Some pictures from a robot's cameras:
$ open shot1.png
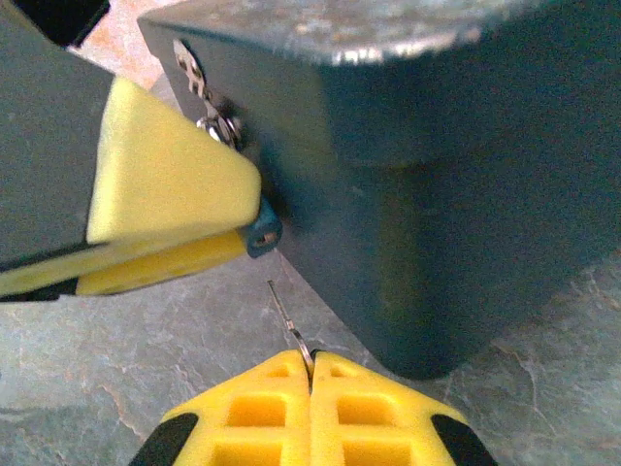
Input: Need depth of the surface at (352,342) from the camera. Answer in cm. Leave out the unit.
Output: 16
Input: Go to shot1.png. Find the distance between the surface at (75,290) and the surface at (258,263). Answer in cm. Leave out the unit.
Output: 11
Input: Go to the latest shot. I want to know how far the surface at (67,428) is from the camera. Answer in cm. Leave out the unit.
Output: 23
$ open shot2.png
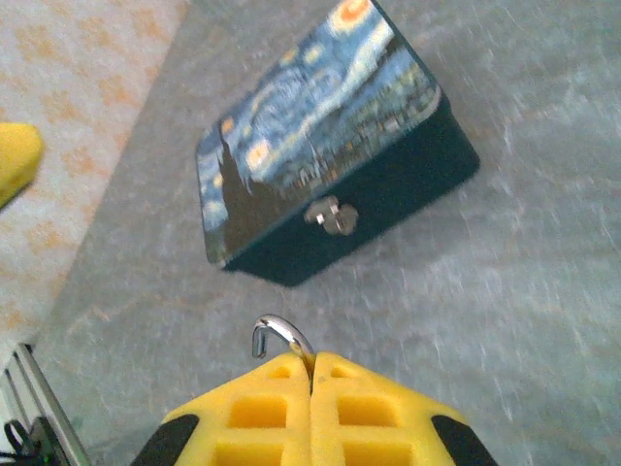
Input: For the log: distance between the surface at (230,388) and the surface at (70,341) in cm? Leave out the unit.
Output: 56
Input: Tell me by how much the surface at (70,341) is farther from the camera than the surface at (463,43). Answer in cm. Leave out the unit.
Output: 24
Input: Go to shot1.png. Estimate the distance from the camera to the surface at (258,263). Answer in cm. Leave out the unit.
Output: 22
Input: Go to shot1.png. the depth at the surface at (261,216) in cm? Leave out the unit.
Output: 10
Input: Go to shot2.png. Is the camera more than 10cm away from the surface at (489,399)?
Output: yes
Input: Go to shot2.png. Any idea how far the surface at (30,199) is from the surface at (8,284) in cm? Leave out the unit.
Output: 14
